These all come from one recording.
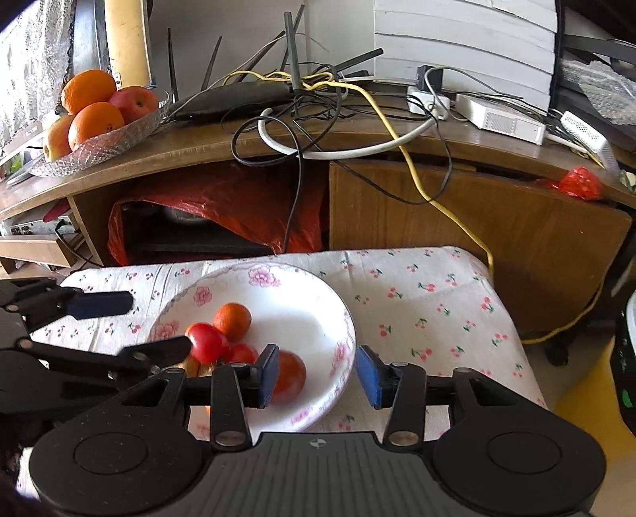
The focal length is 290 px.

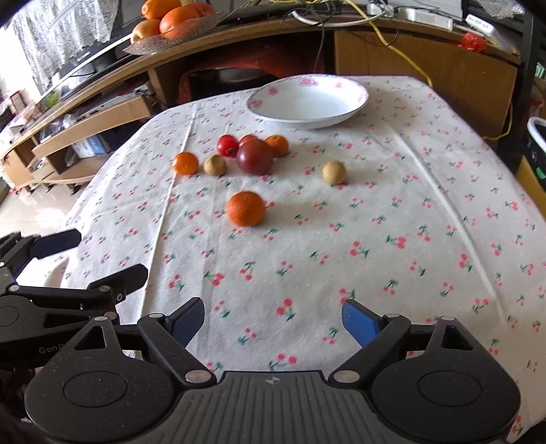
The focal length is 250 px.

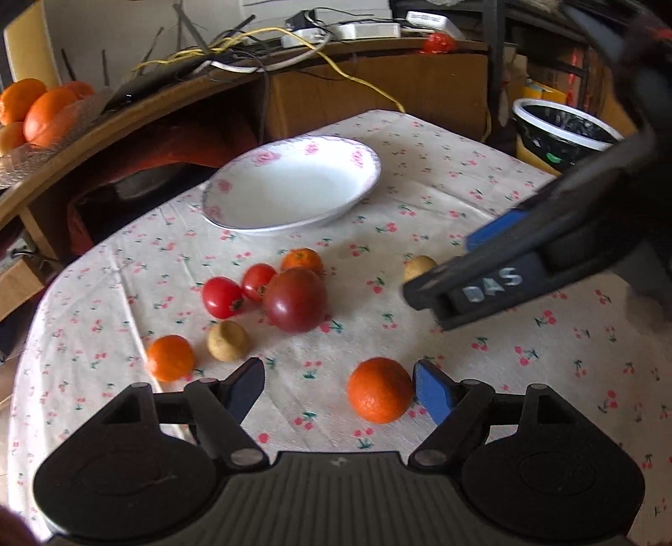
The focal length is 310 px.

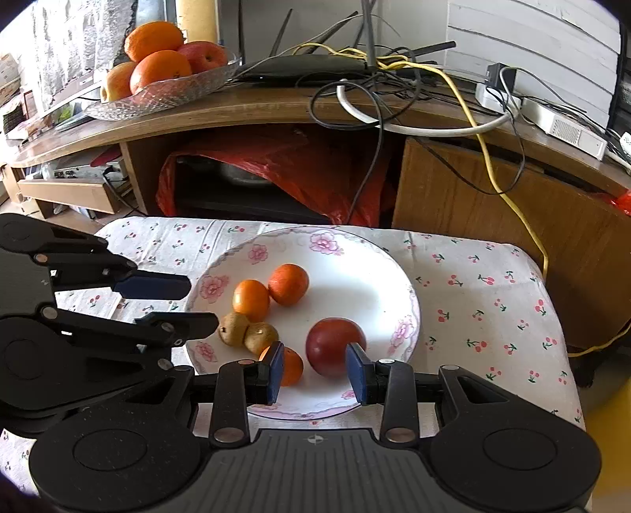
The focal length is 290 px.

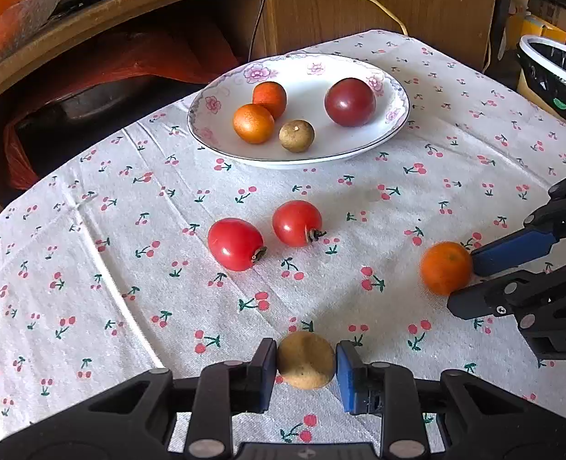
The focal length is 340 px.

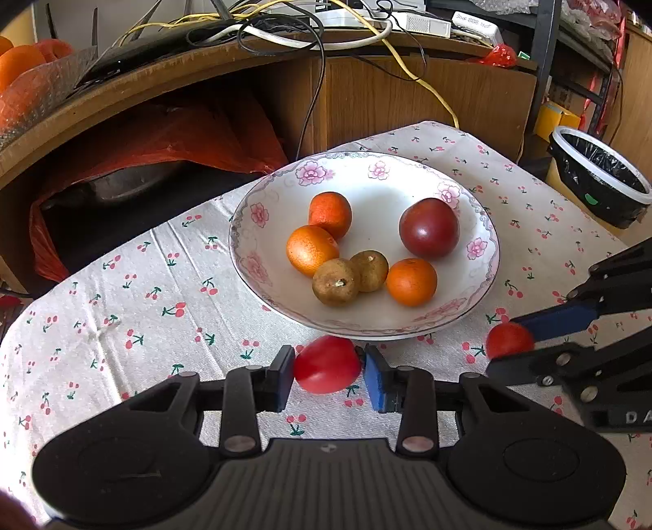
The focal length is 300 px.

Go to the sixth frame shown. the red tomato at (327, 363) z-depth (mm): 137
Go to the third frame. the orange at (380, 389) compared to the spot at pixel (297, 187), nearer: orange at (380, 389)
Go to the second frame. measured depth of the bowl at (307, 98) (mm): 371
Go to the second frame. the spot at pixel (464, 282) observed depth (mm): 163
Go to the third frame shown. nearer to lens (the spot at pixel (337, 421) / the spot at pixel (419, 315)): spot at pixel (337, 421)
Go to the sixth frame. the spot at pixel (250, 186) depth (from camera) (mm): 262
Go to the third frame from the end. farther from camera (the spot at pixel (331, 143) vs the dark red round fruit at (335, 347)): spot at pixel (331, 143)
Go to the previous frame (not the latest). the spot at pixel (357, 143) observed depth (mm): 258
